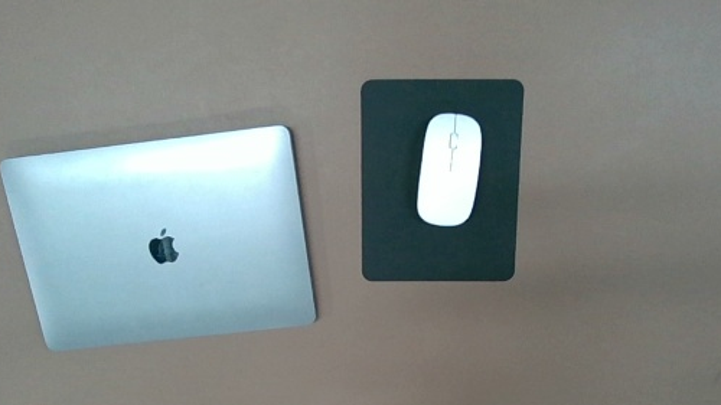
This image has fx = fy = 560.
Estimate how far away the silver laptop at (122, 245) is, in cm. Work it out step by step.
True size ≈ 30.6 cm
Edge pixels: (23, 258), (302, 223)
Size in the image = √((302 − 23)² + (258 − 223)²) = 281 px
Distance = focal length × true size ÷ size in the image = 560 × 30.6 ÷ 281 = 61.0 cm
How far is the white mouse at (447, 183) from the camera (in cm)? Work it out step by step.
True size ≈ 11.0 cm
Edge pixels: (443, 225), (456, 114)
Size in the image = √((456 − 443)² + (225 − 114)²) = 112 px
Distance = focal length × true size ÷ size in the image = 560 × 11.0 ÷ 112 = 55.0 cm
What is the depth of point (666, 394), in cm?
63.8
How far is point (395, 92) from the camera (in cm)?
56.5
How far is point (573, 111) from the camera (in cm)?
56.9
